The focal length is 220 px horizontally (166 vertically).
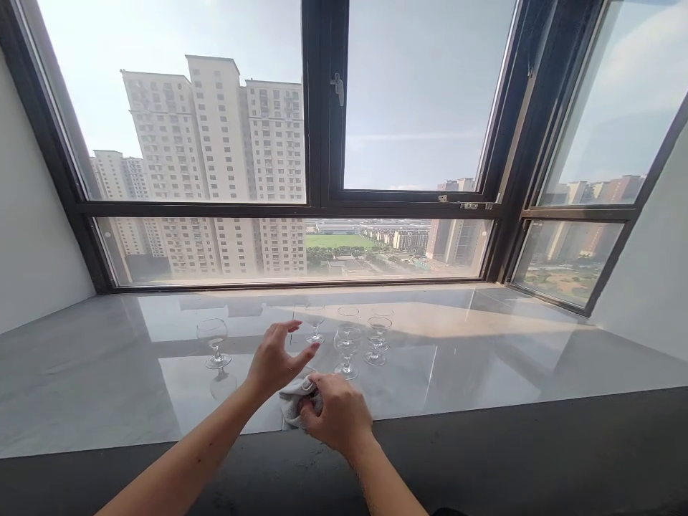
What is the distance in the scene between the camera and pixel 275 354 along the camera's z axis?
1.117 feet

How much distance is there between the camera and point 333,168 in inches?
33.53

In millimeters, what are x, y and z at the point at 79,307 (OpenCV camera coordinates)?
(-998, 247, 776)

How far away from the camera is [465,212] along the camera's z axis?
1.042 metres

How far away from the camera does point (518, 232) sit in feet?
3.459

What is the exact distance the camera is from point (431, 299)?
103.4 cm

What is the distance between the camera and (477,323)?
0.738 m

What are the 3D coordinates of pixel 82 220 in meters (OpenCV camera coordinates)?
(-0.989, -0.187, 0.781)

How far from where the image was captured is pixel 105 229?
84.8 cm

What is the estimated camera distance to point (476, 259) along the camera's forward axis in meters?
1.227

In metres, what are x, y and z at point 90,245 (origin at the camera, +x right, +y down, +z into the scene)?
(-1.004, -0.068, 0.819)

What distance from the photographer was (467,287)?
1156mm
